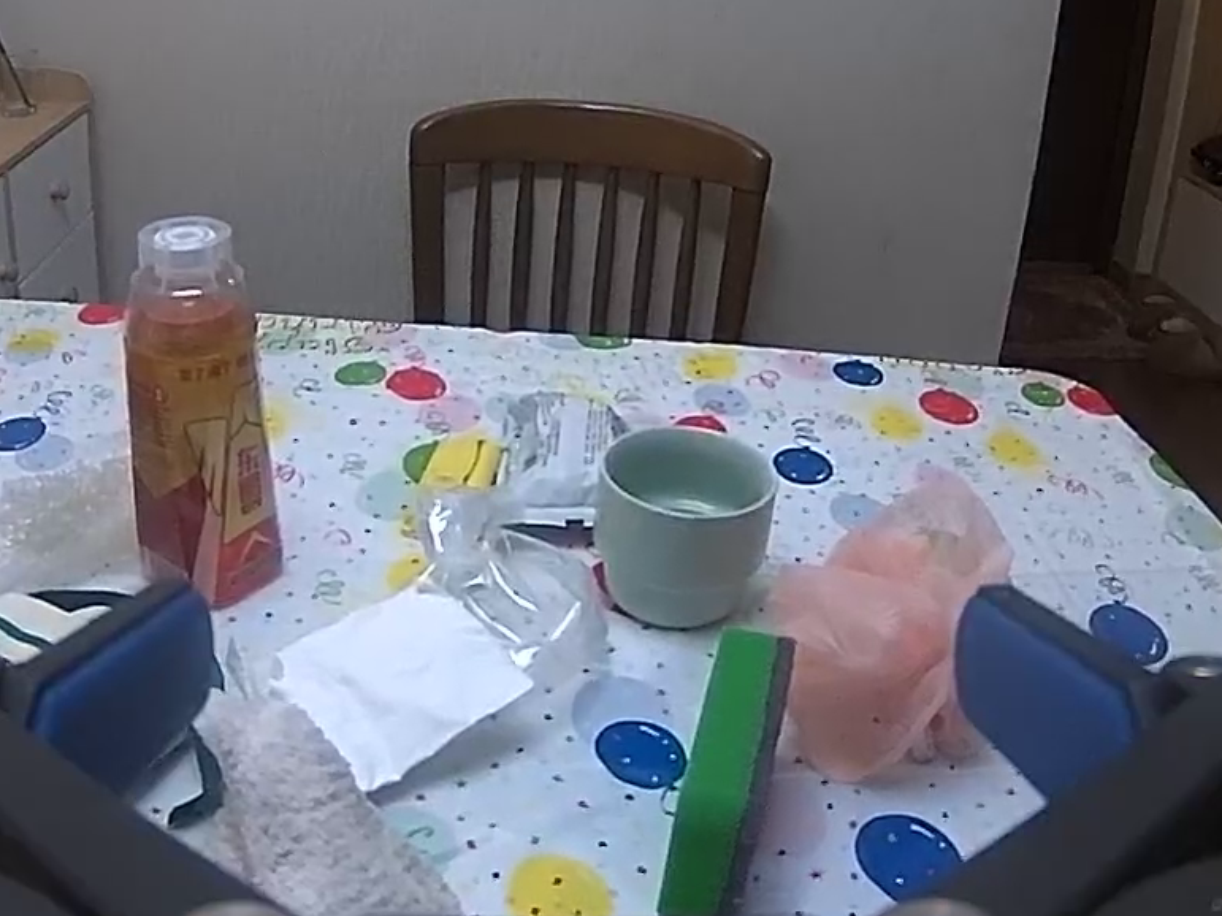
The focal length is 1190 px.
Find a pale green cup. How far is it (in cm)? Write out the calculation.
Pixel: (666, 514)
Endpoints: (596, 519), (768, 538)
Apparent size = √((768 - 596)² + (538 - 519)²) = 173 px
True size ≈ 8.4 cm
Depth = focal length · true size / apparent size = 1190 · 8.4 / 173 = 57.8 cm
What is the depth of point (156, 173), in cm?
150.8
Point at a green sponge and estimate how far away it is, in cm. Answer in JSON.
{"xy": [718, 807], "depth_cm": 38.2}
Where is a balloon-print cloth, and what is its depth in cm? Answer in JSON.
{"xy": [542, 815], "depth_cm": 45.7}
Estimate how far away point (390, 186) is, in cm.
154.3
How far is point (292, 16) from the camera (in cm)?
144.7
